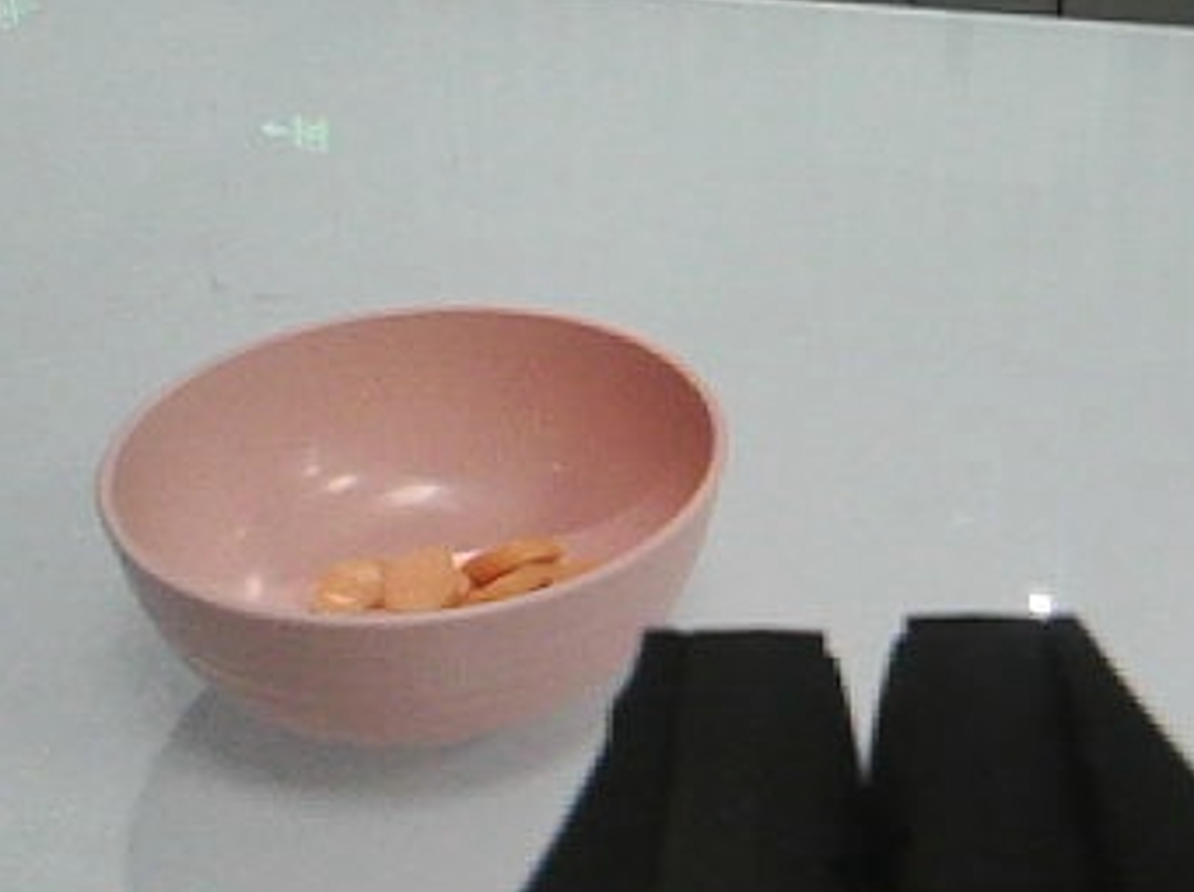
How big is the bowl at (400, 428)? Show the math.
Actual size ≈ 12.0 cm
Opposite edges: (106, 524), (705, 524)
Size in pixels = 705 - 106 = 599 px
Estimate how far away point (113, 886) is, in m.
0.339
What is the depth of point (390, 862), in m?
0.349
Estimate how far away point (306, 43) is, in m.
0.816
